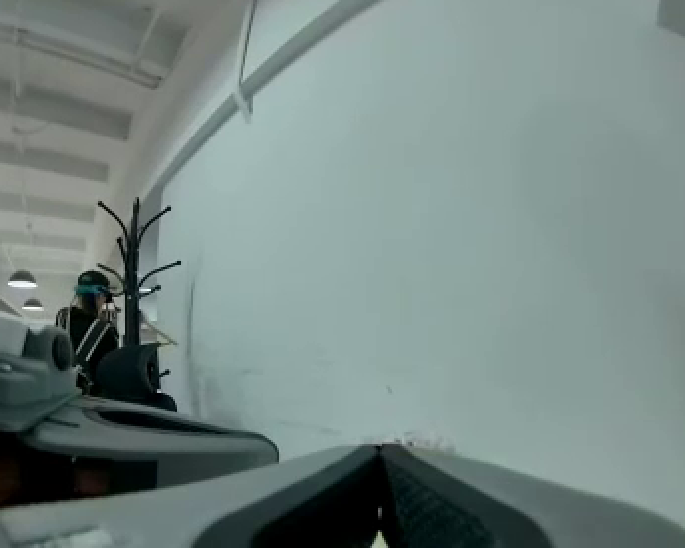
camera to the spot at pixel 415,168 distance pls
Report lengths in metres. It's about 0.650 m away.
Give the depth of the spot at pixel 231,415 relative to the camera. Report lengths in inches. It's 41.8 in away.
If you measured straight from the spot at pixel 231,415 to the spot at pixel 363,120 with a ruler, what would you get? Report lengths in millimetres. Best guess: 1105 mm.
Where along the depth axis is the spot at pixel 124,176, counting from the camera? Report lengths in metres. Somewhere near 3.092 m.
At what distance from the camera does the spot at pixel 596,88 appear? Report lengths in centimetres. Approximately 40.1 cm.
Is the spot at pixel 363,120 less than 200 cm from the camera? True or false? true
